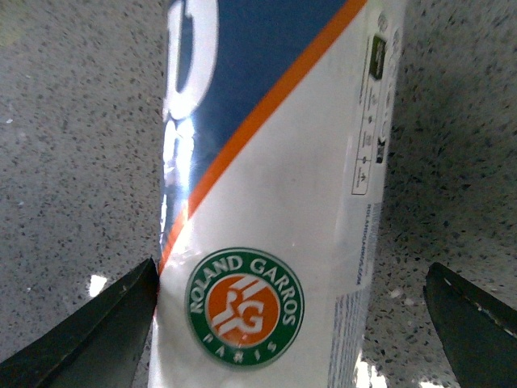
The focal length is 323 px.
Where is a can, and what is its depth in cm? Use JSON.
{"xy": [275, 161], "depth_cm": 7.6}
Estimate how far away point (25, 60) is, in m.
0.200
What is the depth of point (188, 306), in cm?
8.2
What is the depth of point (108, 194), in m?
0.182
